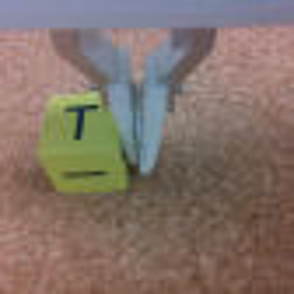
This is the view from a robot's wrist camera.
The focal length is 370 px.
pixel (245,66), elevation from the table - 0.0 inches.
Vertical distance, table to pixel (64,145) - 1.1 inches.
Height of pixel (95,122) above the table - 1.1 inches.
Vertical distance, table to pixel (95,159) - 0.9 inches.
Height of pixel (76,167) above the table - 0.7 inches.
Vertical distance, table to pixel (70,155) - 1.1 inches.
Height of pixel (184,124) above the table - 0.0 inches.
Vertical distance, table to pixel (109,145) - 1.2 inches.
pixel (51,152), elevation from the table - 1.1 inches.
